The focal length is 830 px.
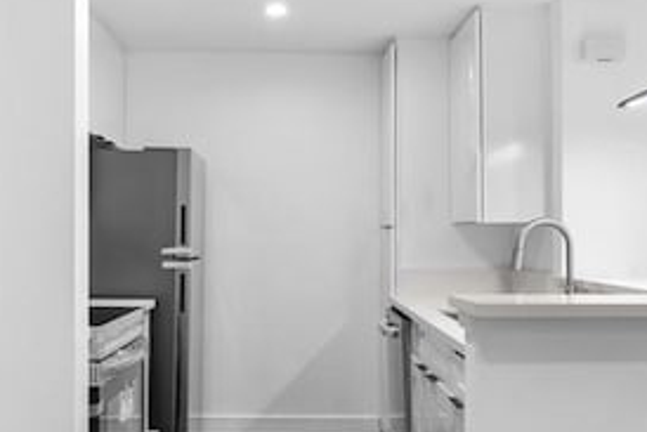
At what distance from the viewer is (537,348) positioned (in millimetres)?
2304

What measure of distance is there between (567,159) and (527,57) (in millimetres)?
567

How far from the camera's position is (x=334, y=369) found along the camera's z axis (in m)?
5.16

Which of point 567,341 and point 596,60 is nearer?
point 567,341

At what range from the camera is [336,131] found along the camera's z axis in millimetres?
5222

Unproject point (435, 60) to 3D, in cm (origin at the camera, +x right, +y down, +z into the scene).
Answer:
(64, -89, 480)

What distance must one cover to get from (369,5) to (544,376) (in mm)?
2405

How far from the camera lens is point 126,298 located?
4131mm

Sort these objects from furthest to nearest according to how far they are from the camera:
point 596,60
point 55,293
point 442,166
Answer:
1. point 442,166
2. point 596,60
3. point 55,293

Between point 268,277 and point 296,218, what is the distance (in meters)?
0.41

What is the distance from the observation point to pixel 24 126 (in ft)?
7.53

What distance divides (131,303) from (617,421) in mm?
2419

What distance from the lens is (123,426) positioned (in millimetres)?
3224

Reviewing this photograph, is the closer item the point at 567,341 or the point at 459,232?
the point at 567,341

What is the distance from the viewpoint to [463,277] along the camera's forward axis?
4698 mm

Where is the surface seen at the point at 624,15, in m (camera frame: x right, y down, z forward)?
(1.44, -0.96, 4.06)

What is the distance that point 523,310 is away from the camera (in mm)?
2189

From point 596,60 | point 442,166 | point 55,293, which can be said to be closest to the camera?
point 55,293

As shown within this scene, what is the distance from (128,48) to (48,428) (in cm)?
326

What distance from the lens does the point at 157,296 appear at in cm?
415

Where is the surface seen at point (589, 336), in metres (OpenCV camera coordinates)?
(0.73, 0.33, 2.30)

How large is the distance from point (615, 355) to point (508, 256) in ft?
8.06
